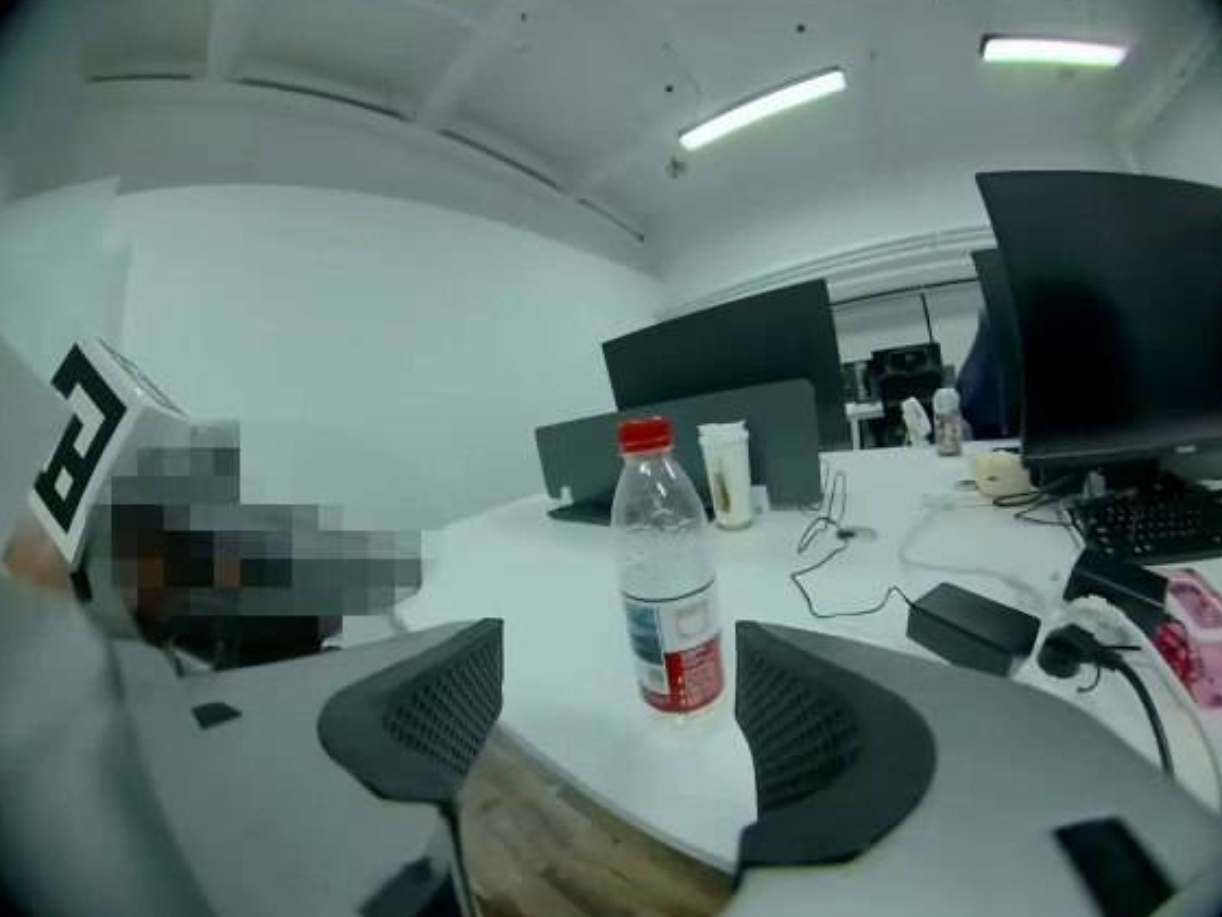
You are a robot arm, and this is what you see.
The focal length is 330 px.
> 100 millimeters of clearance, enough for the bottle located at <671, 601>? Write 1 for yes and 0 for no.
1
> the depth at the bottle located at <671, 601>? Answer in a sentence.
From the viewpoint of this photo, the bottle located at <671, 601> is 177 millimeters away.
